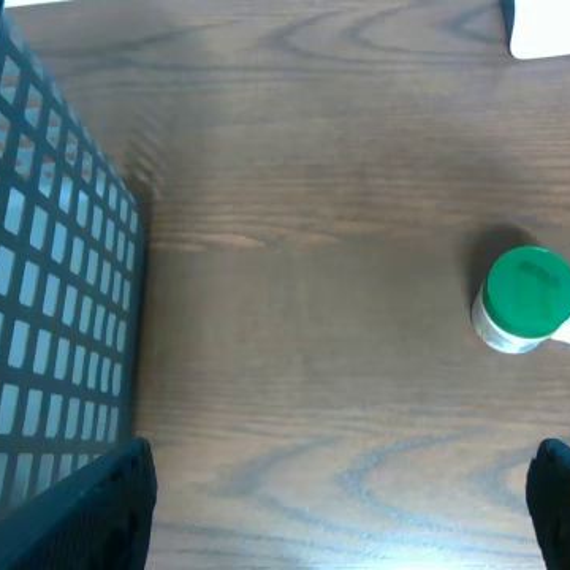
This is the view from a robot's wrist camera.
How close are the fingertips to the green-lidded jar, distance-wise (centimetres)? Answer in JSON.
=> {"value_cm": 30.5}
